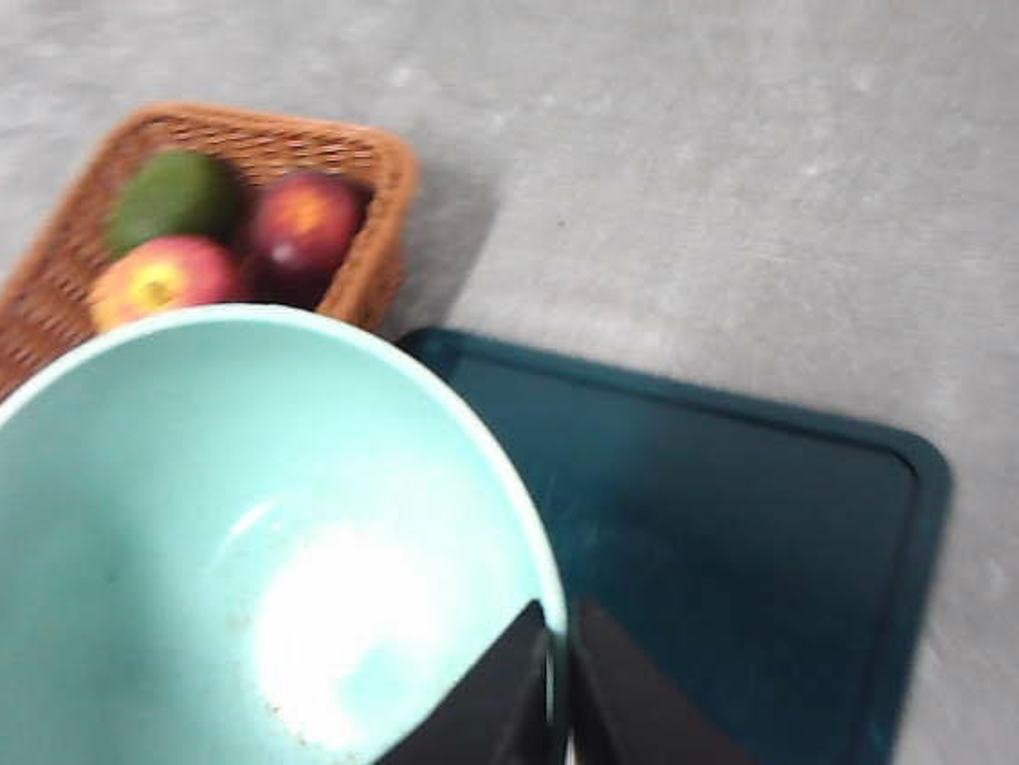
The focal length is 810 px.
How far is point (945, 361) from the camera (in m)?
0.36
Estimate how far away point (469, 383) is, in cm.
40.1
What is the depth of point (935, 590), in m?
0.32
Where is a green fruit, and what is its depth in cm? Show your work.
Position in the image: (175, 195)
Opposite edges: (111, 210), (241, 182)
Apparent size = √((241 - 111)² + (210 - 182)²) = 133 px
True size ≈ 6.4 cm
Distance = focal length × true size / apparent size = 810 × 6.4 / 133 = 39.0 cm
